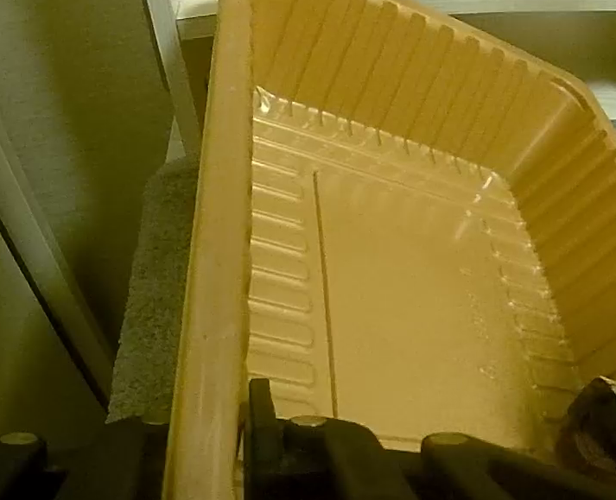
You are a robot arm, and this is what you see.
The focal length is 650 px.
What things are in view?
An orange ribbed plastic tray, black gripper parts, a grey textured surface and some pale panels are in view.
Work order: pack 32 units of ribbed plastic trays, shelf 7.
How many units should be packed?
The work order says to pack 32 units.
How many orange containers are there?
There is one orange container.
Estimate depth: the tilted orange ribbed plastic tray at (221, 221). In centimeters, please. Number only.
14.3
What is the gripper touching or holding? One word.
Tray
